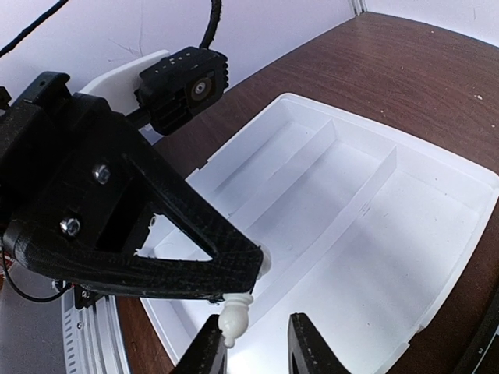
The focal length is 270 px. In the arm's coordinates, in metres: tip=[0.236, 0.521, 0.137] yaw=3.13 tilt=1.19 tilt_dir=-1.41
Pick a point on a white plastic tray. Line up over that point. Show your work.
White plastic tray: pixel (405, 249)
Spot straight below the gripper: (257, 326)
Offset right in the picture ≈ 0.084 m
Offset up in the picture ≈ 0.065 m
Picture right, in the arm's axes = (cos(yaw), sin(yaw)) = (cos(3.13), sin(3.13)) = (-1.000, 0.012)
Picture up, in the arm's axes = (-sin(yaw), cos(yaw)) = (-0.012, -1.000)
Move = offset right * picture right + offset up * picture up = 0.084 * (-1.000, 0.012) + 0.065 * (-0.012, -1.000) = (-0.085, -0.064) m
New position = tip + move = (0.236, 0.521) + (-0.085, -0.064) = (0.151, 0.457) m
Length of the move = sqrt((-0.085)^2 + (-0.064)^2) = 0.106 m
Lined up already (within 0.02 m)? 0.106 >= 0.02, so no
